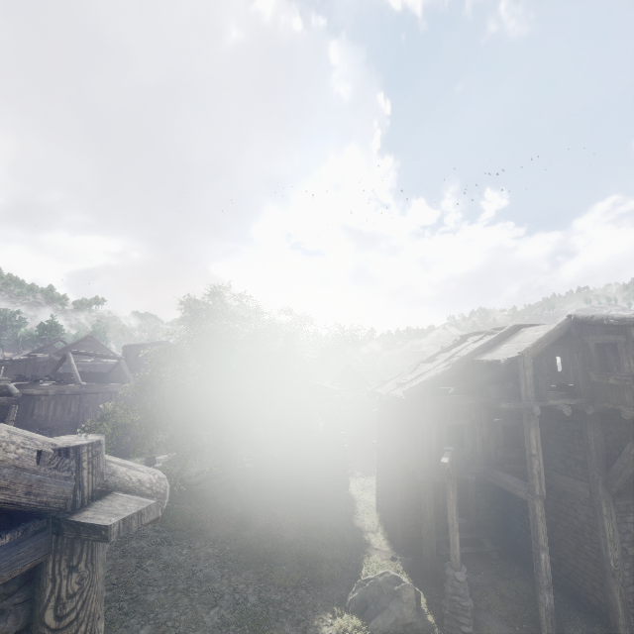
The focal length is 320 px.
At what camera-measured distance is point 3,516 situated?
228cm

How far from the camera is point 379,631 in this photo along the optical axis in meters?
9.13

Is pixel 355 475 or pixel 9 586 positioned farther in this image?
pixel 355 475

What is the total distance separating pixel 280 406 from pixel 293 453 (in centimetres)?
1160

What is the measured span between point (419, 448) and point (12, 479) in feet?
43.1

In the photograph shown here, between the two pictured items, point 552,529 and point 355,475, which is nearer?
point 552,529

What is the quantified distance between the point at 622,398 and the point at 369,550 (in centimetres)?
1106

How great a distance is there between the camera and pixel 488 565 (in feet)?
41.7

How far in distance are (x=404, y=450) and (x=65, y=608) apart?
13.8 m

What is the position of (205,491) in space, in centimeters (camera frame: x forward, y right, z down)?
(1797, -632, 991)

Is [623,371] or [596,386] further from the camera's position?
[596,386]

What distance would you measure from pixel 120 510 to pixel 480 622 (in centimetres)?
1267

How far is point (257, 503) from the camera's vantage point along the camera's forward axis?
58.7 ft

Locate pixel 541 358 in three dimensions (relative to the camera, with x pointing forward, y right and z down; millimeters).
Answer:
(15938, 11281, 2067)

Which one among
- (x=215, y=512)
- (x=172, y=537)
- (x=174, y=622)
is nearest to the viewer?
(x=174, y=622)

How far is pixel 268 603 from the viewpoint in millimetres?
10055

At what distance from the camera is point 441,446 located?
12.5 m

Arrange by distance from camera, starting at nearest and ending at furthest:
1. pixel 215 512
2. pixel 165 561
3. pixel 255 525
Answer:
pixel 165 561 < pixel 255 525 < pixel 215 512

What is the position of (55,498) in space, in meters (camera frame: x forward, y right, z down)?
(2.44, -2.01, 1.40)

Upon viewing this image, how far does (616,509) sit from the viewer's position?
1021 centimetres

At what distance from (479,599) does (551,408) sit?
6.73 meters

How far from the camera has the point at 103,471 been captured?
2842 millimetres

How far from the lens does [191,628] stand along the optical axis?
8914 mm
